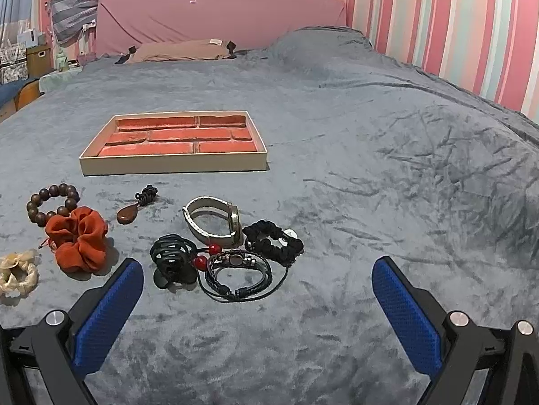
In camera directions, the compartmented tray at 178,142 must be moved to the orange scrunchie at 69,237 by 61 mm to the left, 149 mm down and 291 mm back.
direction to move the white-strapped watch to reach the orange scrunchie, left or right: left
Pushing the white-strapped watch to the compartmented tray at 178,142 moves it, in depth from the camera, farther
